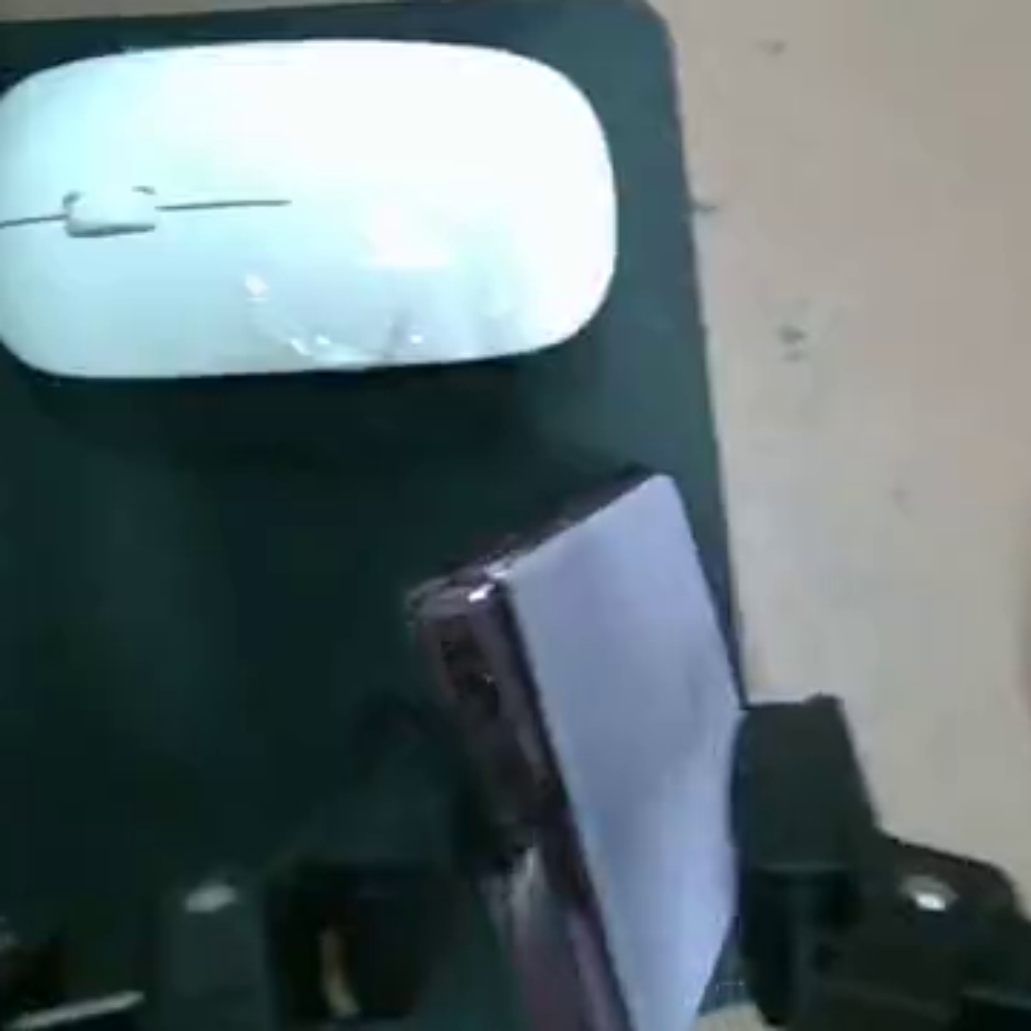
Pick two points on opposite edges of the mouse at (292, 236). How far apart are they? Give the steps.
Actual size: about 5.6 cm
Opposite edges: (284, 41), (299, 370)
Apparent size = sqrt((299 - 284)^2 + (370 - 41)^2) = 329 px
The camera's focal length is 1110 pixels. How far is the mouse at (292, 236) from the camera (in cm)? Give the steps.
Distance from the camera = focal length * actual size / apparent size = 1110 * 5.6 / 329 = 18.9 cm
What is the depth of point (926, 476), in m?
0.236
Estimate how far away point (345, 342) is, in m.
0.190
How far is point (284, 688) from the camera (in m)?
0.210
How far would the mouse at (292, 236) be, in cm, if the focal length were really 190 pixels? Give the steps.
Distance from the camera = focal length * actual size / apparent size = 190 * 5.6 / 329 = 3.2 cm
